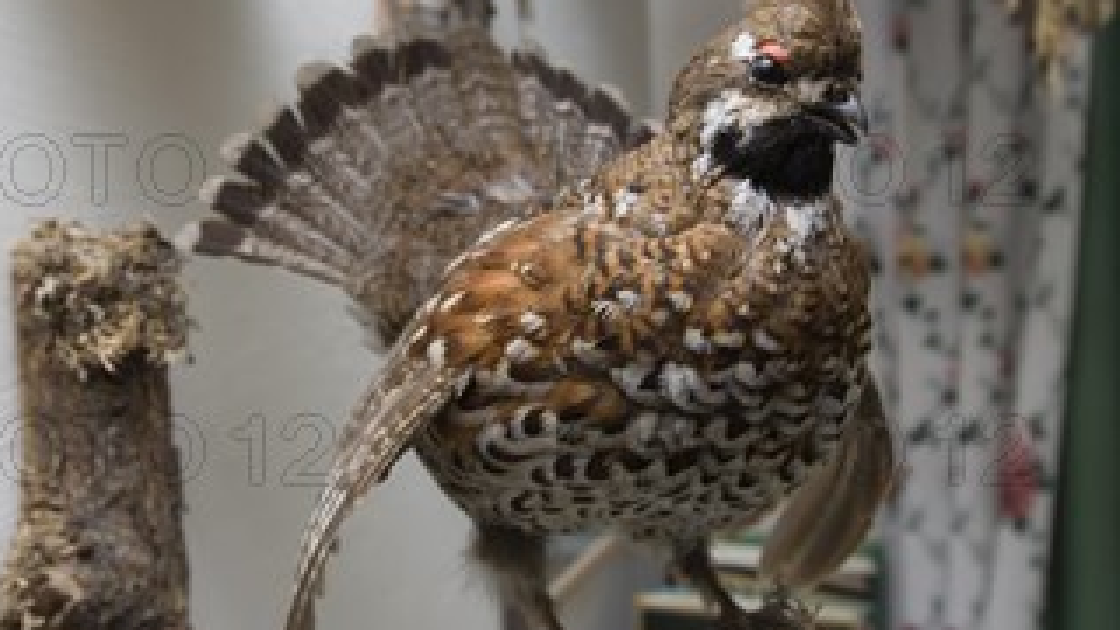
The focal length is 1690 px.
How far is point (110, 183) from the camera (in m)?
0.730
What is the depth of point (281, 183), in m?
0.704
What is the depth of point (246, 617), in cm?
82.0
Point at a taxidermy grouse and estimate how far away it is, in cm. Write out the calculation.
Pixel: (589, 288)
Endpoints: (211, 204), (862, 358)
Apparent span = sqrt((862 - 211)**2 + (358 - 204)**2) = 669 px
Real span ~ 24.0 cm
Depth = focal length * real span / apparent span = 1690 * 24.0 / 669 = 60.6 cm
